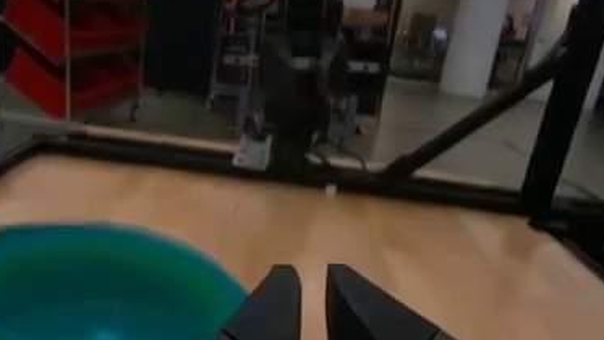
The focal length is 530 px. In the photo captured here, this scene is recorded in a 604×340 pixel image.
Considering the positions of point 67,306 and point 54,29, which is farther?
point 54,29

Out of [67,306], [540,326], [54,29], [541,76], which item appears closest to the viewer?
[67,306]

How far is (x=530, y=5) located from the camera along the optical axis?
5.842 m

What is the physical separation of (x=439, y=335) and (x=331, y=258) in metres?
0.464

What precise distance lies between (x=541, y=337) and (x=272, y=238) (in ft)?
0.880

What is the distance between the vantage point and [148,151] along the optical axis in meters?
0.776

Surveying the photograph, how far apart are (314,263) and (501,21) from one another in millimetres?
5946

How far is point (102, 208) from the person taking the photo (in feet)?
1.888

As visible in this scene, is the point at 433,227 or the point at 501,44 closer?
the point at 433,227

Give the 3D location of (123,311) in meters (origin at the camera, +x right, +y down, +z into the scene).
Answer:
(-0.097, 0.077, 0.275)

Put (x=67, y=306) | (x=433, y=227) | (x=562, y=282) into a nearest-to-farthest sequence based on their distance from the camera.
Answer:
(x=67, y=306)
(x=562, y=282)
(x=433, y=227)

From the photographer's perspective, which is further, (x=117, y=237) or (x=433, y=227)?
(x=433, y=227)

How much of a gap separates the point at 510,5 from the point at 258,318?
644.6 centimetres

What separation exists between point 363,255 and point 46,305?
1.165ft

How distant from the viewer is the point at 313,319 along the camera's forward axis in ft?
1.372

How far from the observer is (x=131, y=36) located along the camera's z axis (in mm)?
4063

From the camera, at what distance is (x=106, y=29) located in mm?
3701

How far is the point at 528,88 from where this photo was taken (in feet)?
2.512

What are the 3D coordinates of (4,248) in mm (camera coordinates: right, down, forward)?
(-145, 38, 243)

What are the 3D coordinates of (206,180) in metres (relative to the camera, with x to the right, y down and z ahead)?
(-0.133, 0.015, 0.722)

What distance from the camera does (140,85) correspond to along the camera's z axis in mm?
4317

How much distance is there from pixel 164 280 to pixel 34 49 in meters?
3.592

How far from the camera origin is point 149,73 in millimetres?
4574
